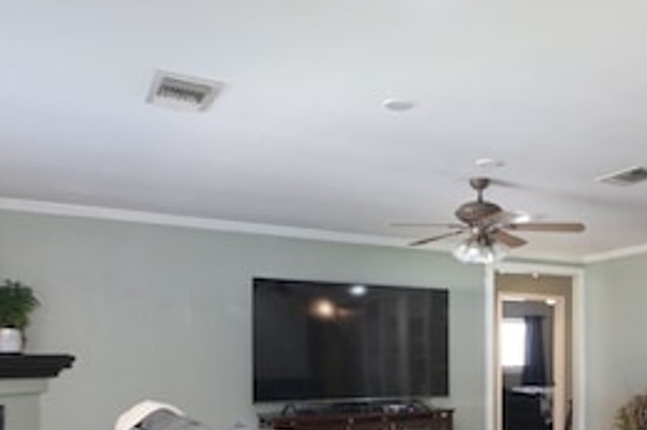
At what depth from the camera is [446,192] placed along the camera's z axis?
16.6 ft

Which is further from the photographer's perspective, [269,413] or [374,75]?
[269,413]

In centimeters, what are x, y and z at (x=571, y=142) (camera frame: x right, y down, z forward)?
(129, -39, 382)

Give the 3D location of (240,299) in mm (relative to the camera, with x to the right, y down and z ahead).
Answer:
(-655, 730, 6570)

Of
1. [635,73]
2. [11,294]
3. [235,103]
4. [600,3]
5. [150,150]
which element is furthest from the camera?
[11,294]

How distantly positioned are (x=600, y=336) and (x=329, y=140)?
4.77 meters

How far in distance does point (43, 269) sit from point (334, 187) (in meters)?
2.35

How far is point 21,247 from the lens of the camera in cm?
609

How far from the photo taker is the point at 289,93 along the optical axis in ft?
11.3

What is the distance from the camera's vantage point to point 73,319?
6.12 metres

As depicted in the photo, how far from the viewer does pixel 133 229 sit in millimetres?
6374

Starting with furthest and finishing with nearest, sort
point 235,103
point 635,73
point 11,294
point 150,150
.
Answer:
point 11,294
point 150,150
point 235,103
point 635,73

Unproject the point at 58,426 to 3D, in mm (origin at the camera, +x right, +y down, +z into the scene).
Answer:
(-1885, 1586, 5939)

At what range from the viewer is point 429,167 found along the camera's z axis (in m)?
4.48

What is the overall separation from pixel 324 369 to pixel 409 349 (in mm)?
825

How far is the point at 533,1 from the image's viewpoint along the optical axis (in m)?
2.42

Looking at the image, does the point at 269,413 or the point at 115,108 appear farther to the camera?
the point at 269,413

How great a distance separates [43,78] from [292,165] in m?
1.48

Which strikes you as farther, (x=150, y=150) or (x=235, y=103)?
(x=150, y=150)

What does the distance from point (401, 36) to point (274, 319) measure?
3982mm

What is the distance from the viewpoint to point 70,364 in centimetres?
582

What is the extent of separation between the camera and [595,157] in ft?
13.3

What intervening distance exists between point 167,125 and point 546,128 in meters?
1.84
